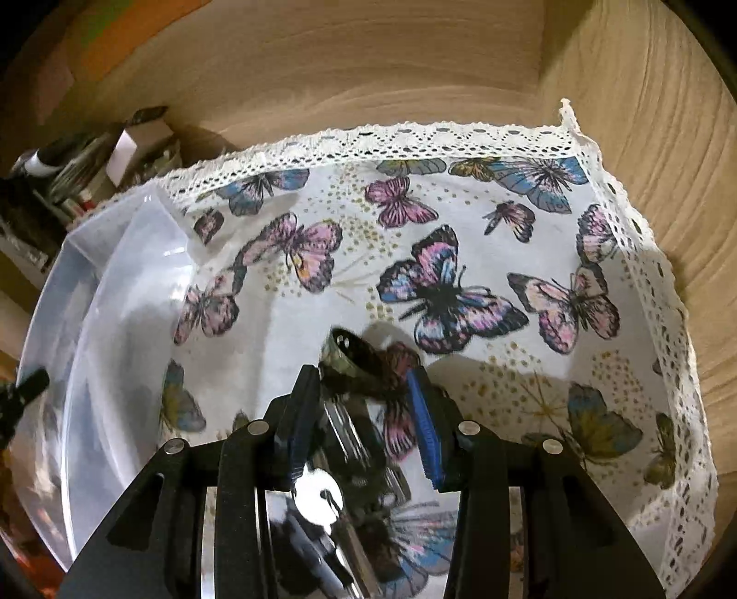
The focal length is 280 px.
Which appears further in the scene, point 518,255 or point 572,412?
point 518,255

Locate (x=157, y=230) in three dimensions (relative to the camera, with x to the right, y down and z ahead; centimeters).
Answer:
(-15.0, -5.6, 16.6)

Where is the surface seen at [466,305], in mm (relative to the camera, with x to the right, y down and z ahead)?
(56, 0, 144)

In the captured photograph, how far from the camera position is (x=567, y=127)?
153 millimetres

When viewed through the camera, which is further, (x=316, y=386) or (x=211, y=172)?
(x=211, y=172)

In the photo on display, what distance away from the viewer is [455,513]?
0.094 m

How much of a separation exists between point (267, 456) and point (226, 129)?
34.8 centimetres

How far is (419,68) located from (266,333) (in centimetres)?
27.5

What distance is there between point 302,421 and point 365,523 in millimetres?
67

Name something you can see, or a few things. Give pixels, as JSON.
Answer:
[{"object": "bin", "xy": [115, 285]}]

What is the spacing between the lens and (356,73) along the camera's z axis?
0.213m

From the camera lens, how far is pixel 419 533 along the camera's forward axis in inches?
3.65

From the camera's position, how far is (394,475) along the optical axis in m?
0.110

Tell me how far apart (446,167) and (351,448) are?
0.202m

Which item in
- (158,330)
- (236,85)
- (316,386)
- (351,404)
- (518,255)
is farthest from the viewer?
(236,85)

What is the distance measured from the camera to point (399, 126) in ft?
0.655

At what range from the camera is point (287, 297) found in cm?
16.6

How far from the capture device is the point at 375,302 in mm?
155
